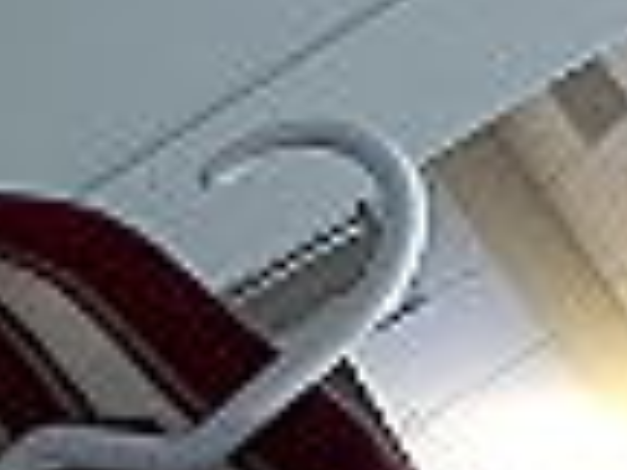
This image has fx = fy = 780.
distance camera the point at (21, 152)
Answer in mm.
about 551 millimetres
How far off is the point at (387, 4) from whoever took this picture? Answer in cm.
about 54.9 centimetres
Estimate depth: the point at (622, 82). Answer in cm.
about 297.9 centimetres
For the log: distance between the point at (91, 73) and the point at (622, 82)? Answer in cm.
about 279.0 centimetres
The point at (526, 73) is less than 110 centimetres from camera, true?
yep
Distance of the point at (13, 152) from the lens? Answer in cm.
about 55.0 centimetres
